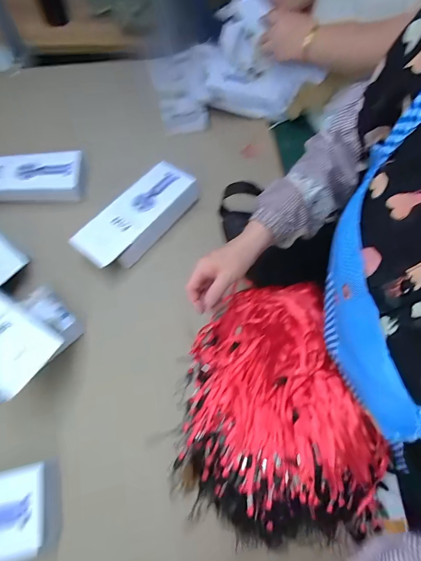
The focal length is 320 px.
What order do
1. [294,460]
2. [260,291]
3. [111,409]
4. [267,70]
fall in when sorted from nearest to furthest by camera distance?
[294,460], [260,291], [111,409], [267,70]

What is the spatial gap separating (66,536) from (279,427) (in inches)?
15.32

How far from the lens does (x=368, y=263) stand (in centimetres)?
29.1

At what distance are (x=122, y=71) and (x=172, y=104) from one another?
0.31 m

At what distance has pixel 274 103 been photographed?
0.79 metres

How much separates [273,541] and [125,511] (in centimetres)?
26.4

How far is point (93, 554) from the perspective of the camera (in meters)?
0.51

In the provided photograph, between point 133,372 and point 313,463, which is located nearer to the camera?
point 313,463

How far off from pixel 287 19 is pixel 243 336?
0.63 metres

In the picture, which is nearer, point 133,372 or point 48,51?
point 133,372

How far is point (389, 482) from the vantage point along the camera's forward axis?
1.664 ft

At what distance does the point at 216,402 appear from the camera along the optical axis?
1.639ft

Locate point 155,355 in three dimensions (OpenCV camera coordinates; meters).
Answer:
(-0.117, 0.160, 0.682)

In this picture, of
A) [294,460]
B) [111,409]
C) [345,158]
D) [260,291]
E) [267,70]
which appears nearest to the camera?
[345,158]

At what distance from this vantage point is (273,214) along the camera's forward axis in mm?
434

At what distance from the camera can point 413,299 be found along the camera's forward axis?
24.3 cm

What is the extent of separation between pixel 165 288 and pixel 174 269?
4.5 cm

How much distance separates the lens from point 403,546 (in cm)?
25.7

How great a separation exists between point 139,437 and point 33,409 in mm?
202

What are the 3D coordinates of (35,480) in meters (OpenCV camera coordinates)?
(-0.239, 0.274, 0.439)

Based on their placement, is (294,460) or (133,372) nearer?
(294,460)

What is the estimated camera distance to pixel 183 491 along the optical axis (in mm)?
477

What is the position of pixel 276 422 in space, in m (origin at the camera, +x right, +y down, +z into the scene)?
(0.096, 0.209, 0.472)
